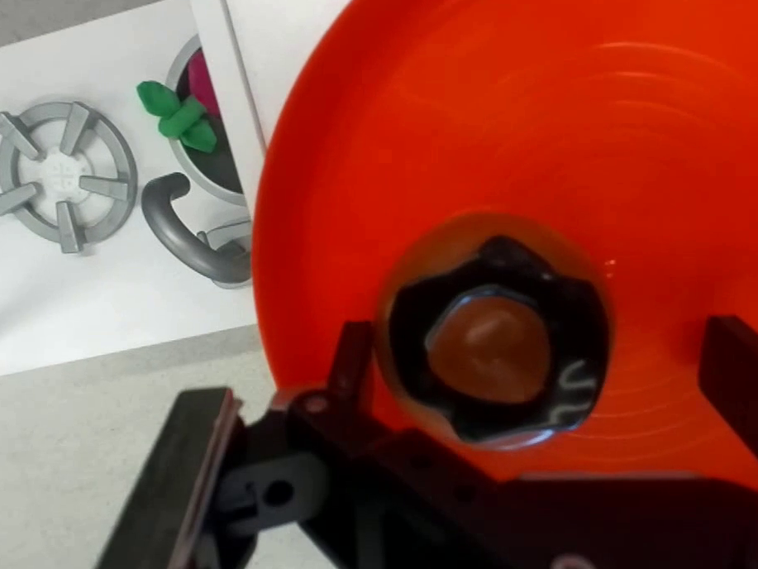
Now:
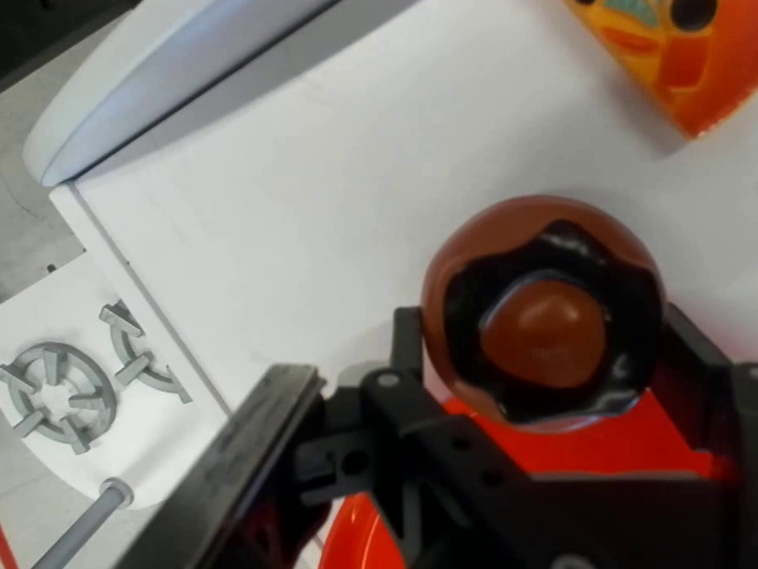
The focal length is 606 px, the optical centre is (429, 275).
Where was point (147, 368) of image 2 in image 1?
[29, 203]
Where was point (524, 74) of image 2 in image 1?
out of view
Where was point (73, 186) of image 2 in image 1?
out of view
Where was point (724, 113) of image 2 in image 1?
out of view
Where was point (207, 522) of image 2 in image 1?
on the gripper
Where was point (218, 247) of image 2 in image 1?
out of view
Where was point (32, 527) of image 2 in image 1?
out of view
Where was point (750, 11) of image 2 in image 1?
out of view
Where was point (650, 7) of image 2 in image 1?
out of view
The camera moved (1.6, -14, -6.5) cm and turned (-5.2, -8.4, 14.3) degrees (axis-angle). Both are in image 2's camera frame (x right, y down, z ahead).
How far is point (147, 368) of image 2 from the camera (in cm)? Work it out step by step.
Same point in image 1: (29, 203)
Lens distortion: small
Corrected for the turn = (29, 203) rotated by (5.2, 8.4, -14.3) degrees = (132, 239)
Shift in y = 239 - 368 = -129 px
Pixels from centre = 239 - 275 = -36 px
Depth = (focal length * move down - pixels from centre * move ahead) / shift = (606 * (-14) - (-36) * (-6.5)) / (-129) = (-8484 - 234) / (-129) = -8718 / (-129) = 67.6 cm
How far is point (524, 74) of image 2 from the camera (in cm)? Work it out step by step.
Same point in image 1: out of view, so can't triangulate
Estimated depth ≈ 16.8 cm
